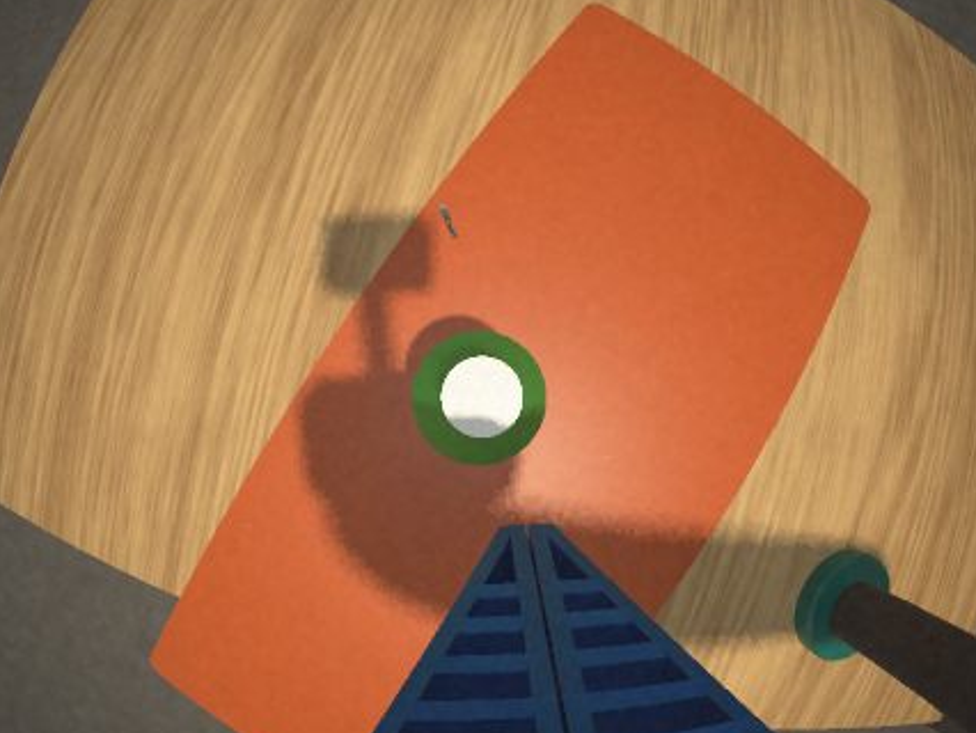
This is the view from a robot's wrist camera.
Input: Relative to the claw's center line in the wrist camera, how far up or down is the spot at pixel x=665, y=127? Use cm.
Output: In tool coordinates, the vertical delta from the gripper's pointing axis to the spot at pixel x=665, y=127 is 12.2 cm up.
Input: quick check: the spot at pixel x=63, y=381 left or right of the tool tip
Output: To grasp the spot at pixel x=63, y=381, the jaws have to slide left.
Input: Find the distance between the bottle and the camera. Use cm.
Output: In camera coordinates, the bottle has a depth of 19.9 cm.
